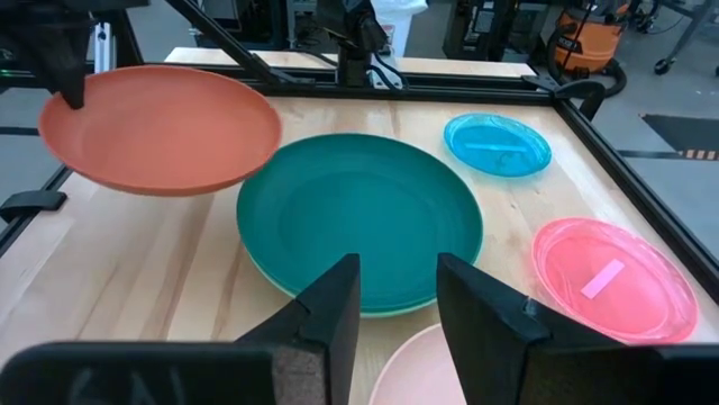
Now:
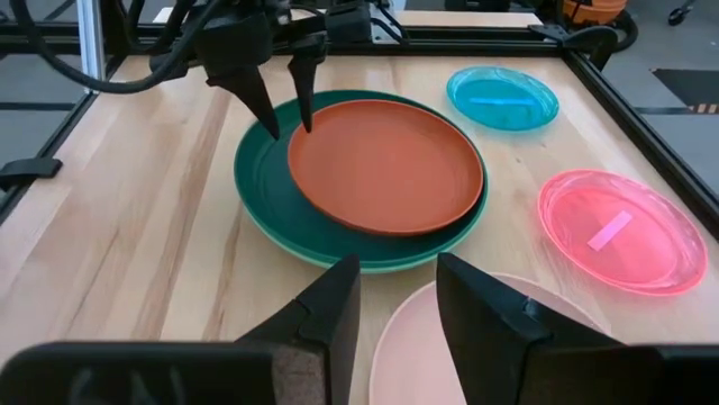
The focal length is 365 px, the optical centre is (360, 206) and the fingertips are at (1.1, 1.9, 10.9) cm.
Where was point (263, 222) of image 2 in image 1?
[260, 261]
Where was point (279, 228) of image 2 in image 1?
[275, 269]
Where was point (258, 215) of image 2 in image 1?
[256, 254]
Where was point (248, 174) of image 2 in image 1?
[249, 213]
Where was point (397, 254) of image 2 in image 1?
[392, 300]
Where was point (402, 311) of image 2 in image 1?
[401, 353]
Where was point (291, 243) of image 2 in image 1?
[286, 284]
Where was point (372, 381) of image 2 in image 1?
out of view
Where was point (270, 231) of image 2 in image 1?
[266, 270]
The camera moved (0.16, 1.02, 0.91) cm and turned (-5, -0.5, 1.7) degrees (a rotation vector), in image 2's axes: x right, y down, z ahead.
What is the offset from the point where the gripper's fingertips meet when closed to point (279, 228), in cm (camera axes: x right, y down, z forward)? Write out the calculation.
Same point in image 1: (275, 269)
Lens distortion: small
With the camera's turn undone = (275, 269) rotated by (5, 0.5, -1.7) degrees = (281, 239)
Shift in y = 239 - 228 = 11 px
Pixels from centre = 239 - 206 = 33 px
Depth = (focal length × move down - pixels from centre × move ahead) / shift = (365 × 1.02 - 33 × 0.91) / 11 = (372.3 - 30.03) / 11 = 342.27 / 11 = 31.1 cm
Right of the camera = (x - centre x) × depth / focal length = (279 - 360) × 31.1 / 365 = -6.9 cm
Down from the camera = (y - centre y) × depth / focal length = (228 - 206) × 31.1 / 365 = 1.9 cm
Offset = (right, down, depth) - fingertips = (-6.9, 1.9, 31.1) - (1.1, 1.9, 10.9) = (-8.0, 0.0, 20.2) cm
Between the fingers? no
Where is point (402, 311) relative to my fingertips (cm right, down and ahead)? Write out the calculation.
Same point in image 1: (401, 353)
Lens distortion: small
With the camera's turn undone = (401, 353) rotated by (5, 0.5, -1.7) degrees = (407, 316)
Shift in x = 407 - 402 = 5 px, too small to triangulate
Estimated depth ≈ 29.1 cm
Right of the camera = (x - centre x) × depth / focal length = (402 - 360) × 29.1 / 365 = 3.3 cm
Down from the camera = (y - centre y) × depth / focal length = (311 - 206) × 29.1 / 365 = 8.4 cm
Offset = (right, down, depth) - fingertips = (3.3, 8.4, 29.1) - (1.1, 1.9, 10.9) = (2.2, 6.5, 18.2) cm
Between the fingers? no
